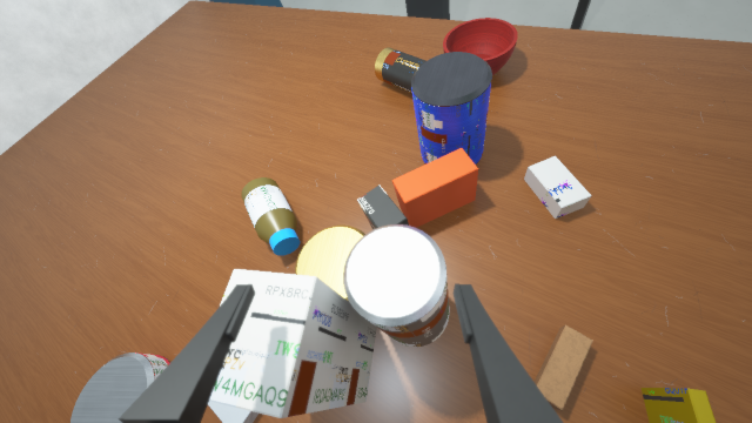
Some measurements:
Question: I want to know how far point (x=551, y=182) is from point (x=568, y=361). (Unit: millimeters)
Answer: about 160 mm

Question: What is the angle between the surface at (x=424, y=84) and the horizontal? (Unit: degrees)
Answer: about 0 degrees

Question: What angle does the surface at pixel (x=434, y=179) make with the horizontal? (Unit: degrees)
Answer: about 0 degrees

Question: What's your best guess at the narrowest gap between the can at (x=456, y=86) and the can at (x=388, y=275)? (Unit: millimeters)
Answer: about 126 mm

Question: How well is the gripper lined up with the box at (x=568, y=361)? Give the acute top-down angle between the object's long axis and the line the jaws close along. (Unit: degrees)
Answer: about 53 degrees

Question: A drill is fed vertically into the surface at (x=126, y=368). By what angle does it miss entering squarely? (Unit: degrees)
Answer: about 0 degrees

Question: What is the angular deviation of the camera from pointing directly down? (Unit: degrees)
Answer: about 32 degrees

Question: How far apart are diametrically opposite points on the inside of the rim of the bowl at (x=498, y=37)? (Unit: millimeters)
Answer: about 84 mm

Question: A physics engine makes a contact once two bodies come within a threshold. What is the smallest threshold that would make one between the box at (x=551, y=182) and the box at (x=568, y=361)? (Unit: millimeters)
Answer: about 105 mm

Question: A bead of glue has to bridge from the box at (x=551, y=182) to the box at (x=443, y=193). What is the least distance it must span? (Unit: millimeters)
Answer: about 58 mm

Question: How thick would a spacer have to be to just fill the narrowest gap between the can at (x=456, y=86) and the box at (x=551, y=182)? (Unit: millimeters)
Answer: about 52 mm

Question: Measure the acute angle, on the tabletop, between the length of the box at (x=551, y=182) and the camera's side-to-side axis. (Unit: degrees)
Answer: about 72 degrees

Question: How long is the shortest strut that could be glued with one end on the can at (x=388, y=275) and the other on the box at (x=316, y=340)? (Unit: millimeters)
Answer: about 5 mm

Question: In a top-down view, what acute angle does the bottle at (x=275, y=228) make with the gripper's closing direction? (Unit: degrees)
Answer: about 58 degrees

